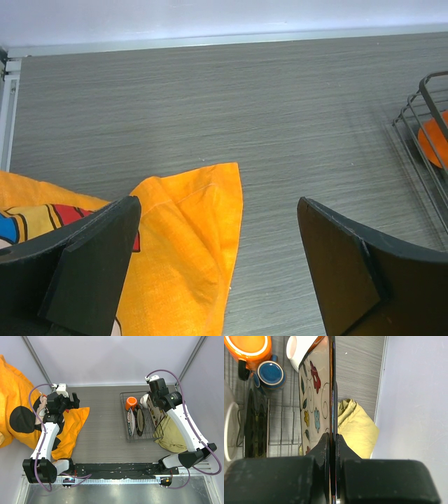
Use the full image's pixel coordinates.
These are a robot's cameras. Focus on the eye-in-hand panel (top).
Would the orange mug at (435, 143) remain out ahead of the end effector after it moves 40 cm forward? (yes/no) No.
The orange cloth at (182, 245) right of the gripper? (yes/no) No.
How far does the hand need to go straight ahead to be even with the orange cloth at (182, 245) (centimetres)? 6.1
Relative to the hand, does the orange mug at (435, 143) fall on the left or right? right
